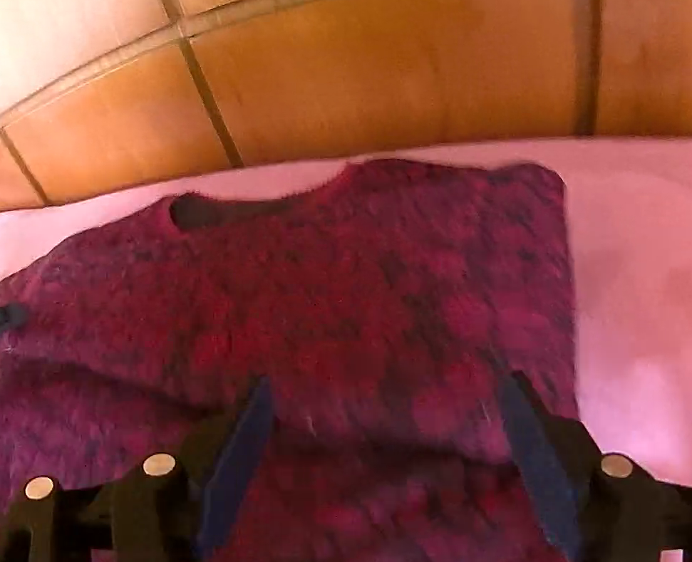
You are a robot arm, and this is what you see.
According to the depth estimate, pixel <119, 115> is 445 millimeters from the camera.
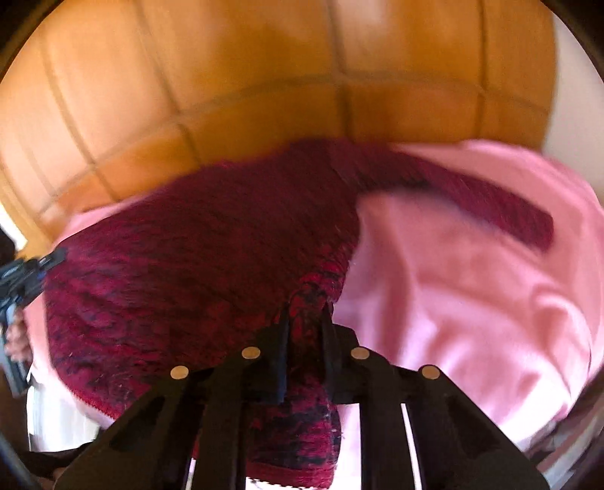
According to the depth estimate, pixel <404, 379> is 68 millimeters from the camera.
